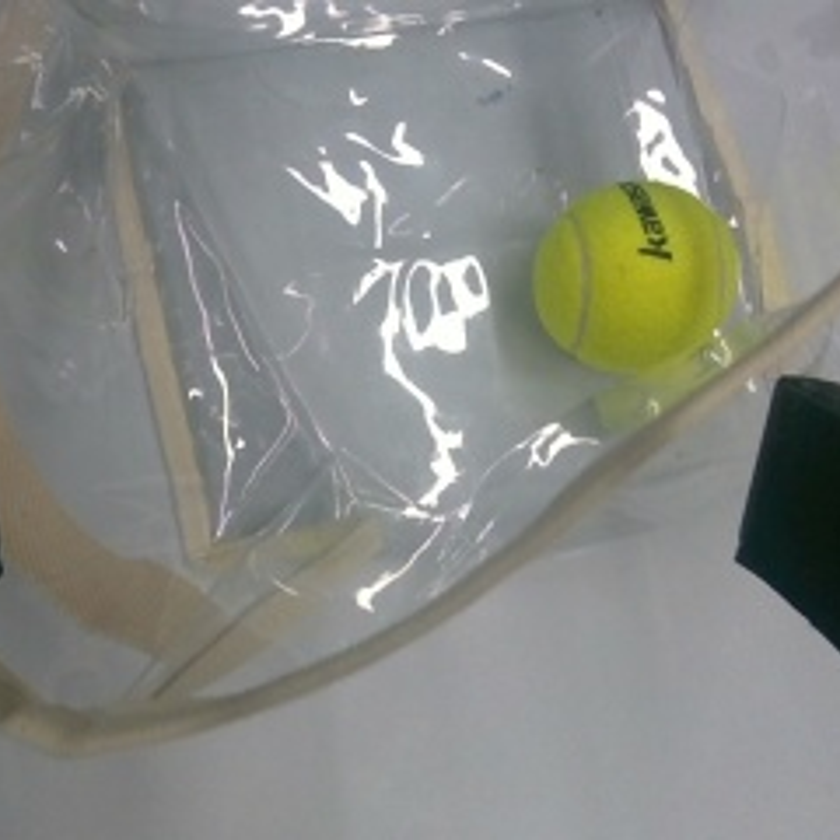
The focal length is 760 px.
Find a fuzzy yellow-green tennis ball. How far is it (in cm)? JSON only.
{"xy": [638, 253], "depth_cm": 24.4}
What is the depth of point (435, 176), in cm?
31.0
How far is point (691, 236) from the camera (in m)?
0.25
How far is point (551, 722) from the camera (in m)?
0.28
